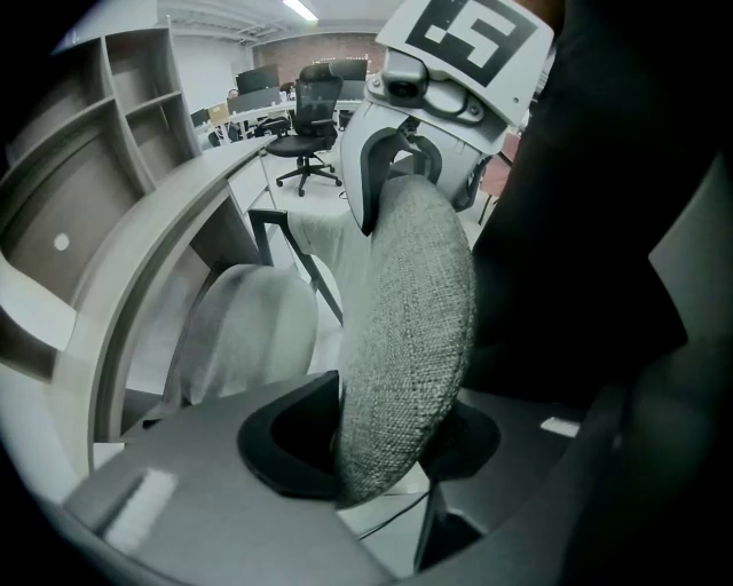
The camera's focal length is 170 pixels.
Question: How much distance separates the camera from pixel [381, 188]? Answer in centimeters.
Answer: ~14.5 cm

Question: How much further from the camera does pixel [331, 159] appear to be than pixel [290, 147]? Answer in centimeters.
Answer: ~86.4 cm

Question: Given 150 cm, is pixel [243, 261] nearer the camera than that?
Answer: Yes

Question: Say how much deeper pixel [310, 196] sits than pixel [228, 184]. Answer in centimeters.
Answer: ~113.7 cm

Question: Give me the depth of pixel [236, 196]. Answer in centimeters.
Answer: ~42.0 cm

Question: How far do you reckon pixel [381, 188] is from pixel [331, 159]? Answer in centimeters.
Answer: ~259.4 cm

